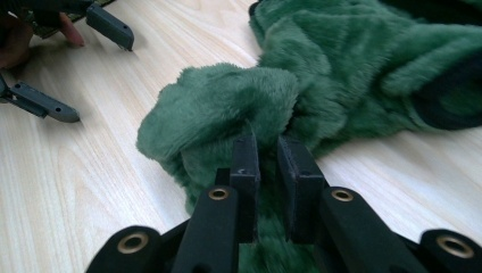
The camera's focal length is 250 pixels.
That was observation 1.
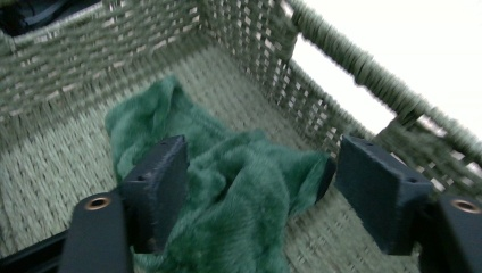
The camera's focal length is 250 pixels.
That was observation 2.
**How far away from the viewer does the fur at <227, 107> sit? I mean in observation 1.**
Approx. 3.9 in

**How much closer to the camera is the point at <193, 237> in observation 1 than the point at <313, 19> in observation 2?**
3.5 in

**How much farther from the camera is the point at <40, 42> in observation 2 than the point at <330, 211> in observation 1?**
6.0 in

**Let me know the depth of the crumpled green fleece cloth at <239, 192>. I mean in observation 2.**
Approx. 6.2 in

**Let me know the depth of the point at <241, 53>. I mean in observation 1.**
Approx. 8.1 in

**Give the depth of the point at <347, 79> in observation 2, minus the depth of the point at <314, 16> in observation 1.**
4.5 in

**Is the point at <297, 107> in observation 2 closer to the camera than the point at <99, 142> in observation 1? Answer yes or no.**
No

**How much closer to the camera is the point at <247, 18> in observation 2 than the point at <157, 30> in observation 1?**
1.4 in

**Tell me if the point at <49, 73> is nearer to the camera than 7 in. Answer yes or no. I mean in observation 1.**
No

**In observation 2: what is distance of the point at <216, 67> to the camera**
Approx. 10.7 in

